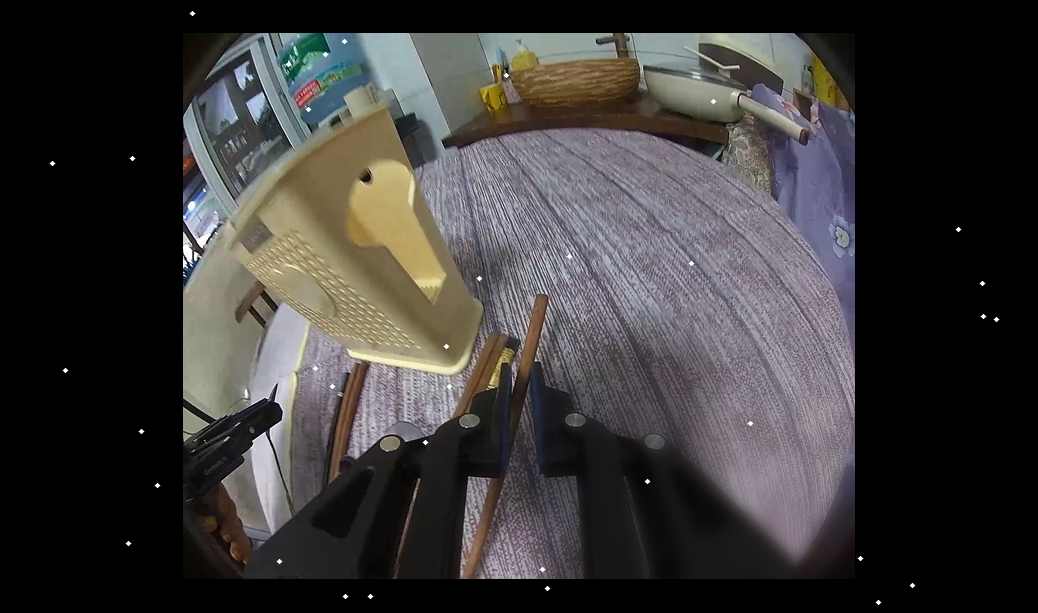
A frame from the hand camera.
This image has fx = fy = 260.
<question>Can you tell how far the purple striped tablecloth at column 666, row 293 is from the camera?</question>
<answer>16.2 centimetres</answer>
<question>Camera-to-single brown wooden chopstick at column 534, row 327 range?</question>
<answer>13.9 centimetres</answer>
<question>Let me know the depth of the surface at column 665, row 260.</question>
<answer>17.8 centimetres</answer>
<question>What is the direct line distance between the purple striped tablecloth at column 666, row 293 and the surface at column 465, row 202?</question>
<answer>25.8 centimetres</answer>
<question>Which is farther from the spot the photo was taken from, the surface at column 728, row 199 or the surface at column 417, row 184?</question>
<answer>the surface at column 728, row 199</answer>
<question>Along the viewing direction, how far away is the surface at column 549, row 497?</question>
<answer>10.8 centimetres</answer>
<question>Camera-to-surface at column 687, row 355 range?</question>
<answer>13.2 centimetres</answer>
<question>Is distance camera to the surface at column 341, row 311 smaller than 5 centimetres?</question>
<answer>no</answer>
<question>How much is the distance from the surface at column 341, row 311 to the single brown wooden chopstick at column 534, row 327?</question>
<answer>11.0 centimetres</answer>
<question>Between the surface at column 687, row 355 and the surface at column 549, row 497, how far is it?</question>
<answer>11.5 centimetres</answer>
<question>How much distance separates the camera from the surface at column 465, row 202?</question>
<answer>30.8 centimetres</answer>
